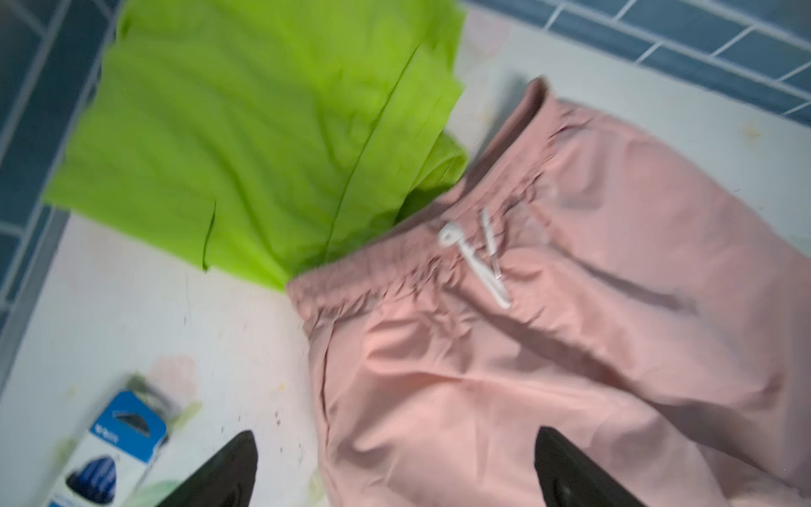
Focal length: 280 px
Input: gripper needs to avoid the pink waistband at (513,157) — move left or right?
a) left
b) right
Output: a)
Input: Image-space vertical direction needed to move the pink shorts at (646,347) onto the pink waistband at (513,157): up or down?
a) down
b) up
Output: b)
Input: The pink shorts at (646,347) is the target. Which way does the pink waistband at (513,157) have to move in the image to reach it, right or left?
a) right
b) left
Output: a)
